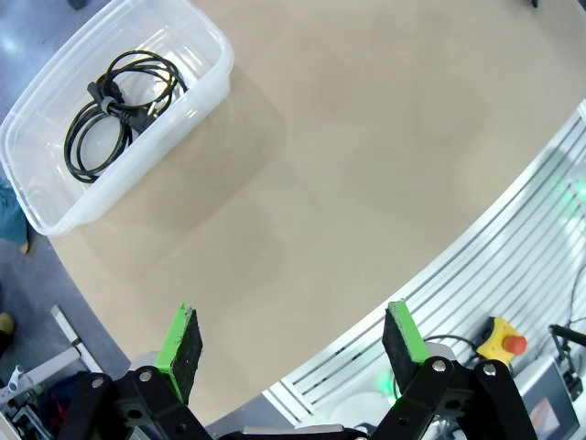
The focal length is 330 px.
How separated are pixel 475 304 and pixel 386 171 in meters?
0.363

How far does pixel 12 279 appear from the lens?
51.34 inches

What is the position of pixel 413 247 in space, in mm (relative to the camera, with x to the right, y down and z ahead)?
(167, 30, 440)

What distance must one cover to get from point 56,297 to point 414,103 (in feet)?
5.496

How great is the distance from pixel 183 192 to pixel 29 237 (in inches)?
58.10

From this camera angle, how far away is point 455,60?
1.429 feet

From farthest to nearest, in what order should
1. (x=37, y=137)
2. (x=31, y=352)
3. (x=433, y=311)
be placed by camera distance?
(x=31, y=352) → (x=433, y=311) → (x=37, y=137)

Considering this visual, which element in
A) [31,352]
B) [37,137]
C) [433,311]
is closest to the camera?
[37,137]

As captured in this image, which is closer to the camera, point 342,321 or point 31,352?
point 342,321

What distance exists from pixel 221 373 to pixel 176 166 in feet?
0.998

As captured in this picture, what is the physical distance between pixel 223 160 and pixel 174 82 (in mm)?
131

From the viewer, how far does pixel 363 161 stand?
0.439 meters

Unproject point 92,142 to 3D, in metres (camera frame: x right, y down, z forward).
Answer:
(-0.305, -0.127, 0.429)

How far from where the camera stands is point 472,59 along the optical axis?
435 millimetres

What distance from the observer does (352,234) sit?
441 mm

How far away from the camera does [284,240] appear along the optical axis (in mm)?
441

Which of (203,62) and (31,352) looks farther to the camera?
(31,352)

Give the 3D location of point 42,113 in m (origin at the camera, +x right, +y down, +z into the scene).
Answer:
(-0.374, -0.169, 0.375)

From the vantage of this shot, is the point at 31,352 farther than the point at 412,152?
Yes

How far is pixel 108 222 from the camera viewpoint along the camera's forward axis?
1.452 feet

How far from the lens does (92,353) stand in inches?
51.47

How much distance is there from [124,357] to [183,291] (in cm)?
118.2

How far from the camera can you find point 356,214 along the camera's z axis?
0.440m
